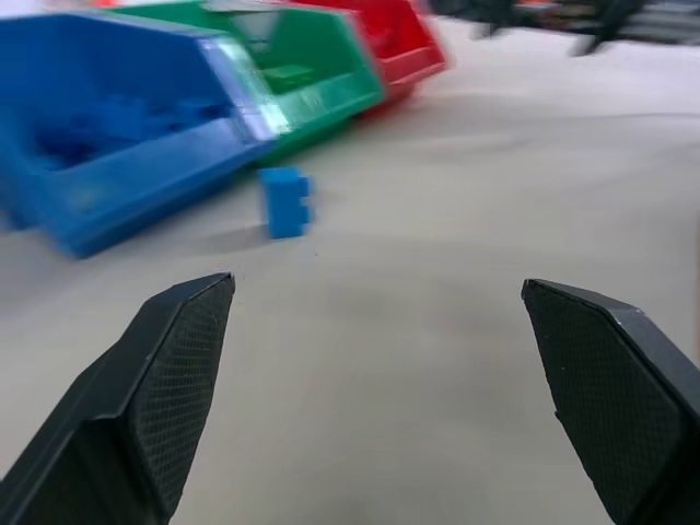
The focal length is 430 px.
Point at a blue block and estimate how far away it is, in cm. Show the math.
Position in the image: (286, 200)
Edges: (283, 166), (293, 236)
Apparent size = sqrt((293 - 283)**2 + (236 - 166)**2) = 71 px
Physical size ~ 3.5 cm
Distance from the camera = focal length * physical size / apparent size = 430 * 3.5 / 71 = 21.2 cm
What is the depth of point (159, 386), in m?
0.063
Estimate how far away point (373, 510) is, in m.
0.098
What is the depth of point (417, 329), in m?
0.164
